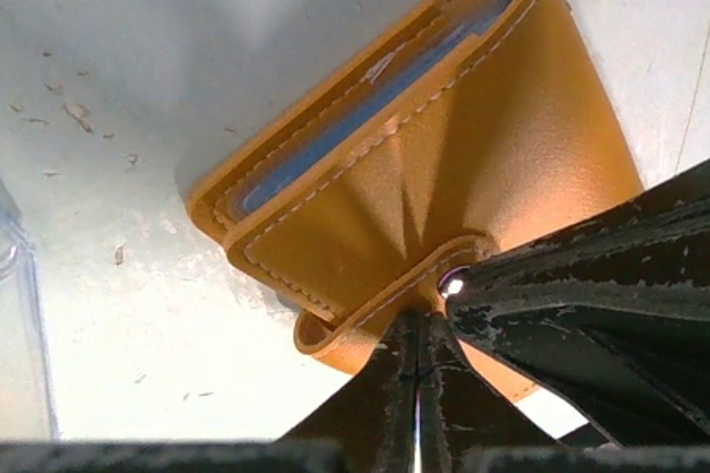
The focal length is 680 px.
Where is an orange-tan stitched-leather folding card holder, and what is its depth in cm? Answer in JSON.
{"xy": [452, 152], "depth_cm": 12.2}
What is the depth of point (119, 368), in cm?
14.0
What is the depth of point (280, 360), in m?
0.161
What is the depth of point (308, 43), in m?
0.114
